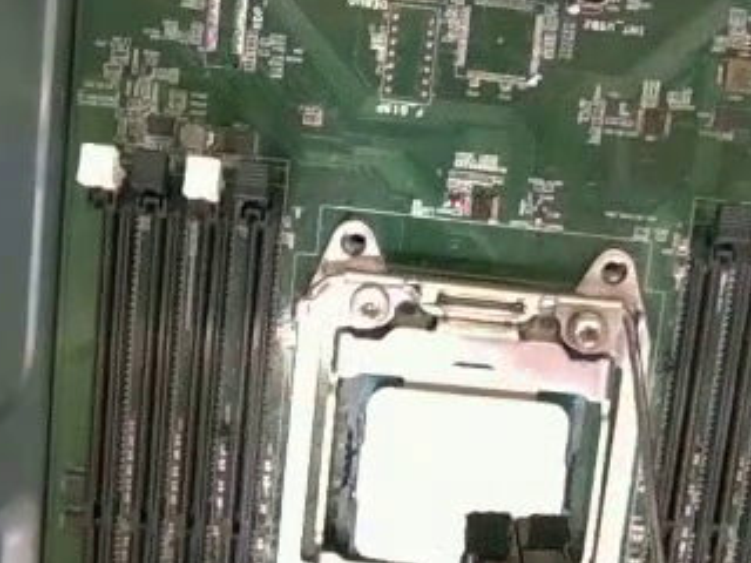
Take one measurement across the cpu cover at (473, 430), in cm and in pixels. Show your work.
True size ≈ 7.9 cm
Opposite edges: (285, 424), (648, 437)
Size in the image = sqrt((648 - 285)^2 + (437 - 424)^2) = 363 px
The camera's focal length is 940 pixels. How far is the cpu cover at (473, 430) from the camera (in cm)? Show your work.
Distance = focal length * true size / size in the image = 940 * 7.9 / 363 = 20.5 cm
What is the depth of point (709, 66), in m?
0.196
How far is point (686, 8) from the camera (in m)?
0.194
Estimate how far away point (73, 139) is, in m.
0.195
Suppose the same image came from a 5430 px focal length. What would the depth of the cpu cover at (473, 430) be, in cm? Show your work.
Distance = focal length * true size / size in the image = 5430 * 7.9 / 363 = 118.2 cm
